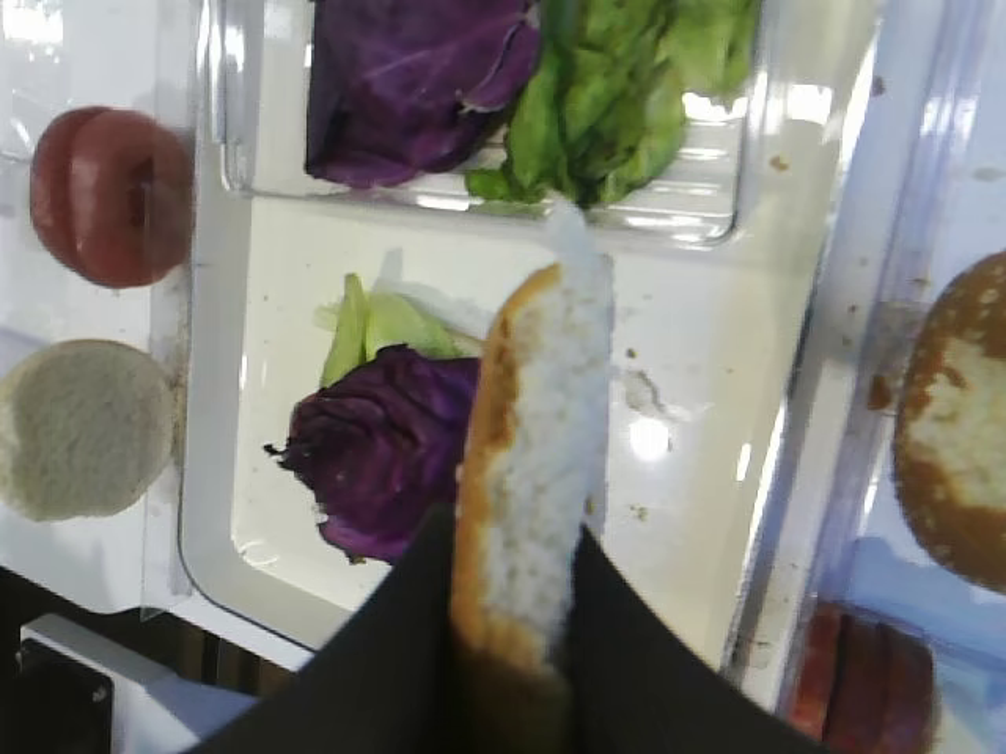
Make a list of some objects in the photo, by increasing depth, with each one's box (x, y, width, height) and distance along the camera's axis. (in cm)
1. red tomato: [789, 605, 52, 135]; 22.3 cm
2. clear plastic container: [732, 0, 274, 754]; 26.6 cm
3. white tray: [181, 0, 695, 664]; 27.2 cm
4. purple cabbage: [266, 346, 213, 216]; 27.9 cm
5. purple cabbage: [305, 0, 236, 188]; 27.9 cm
6. clear plastic container: [211, 0, 619, 245]; 33.3 cm
7. clear plastic container: [0, 0, 200, 613]; 38.6 cm

